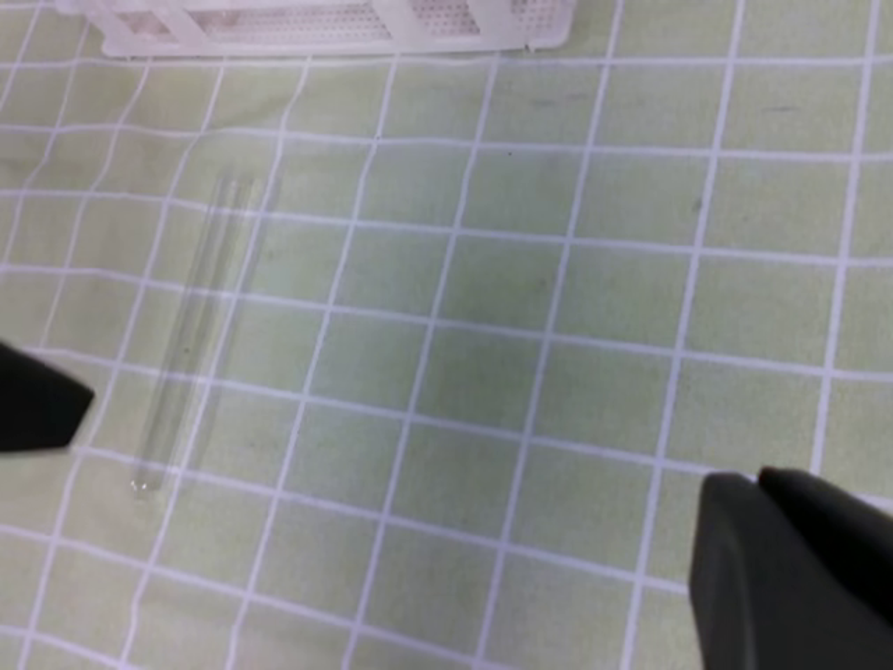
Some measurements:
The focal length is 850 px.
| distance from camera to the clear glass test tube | 37.7 cm |
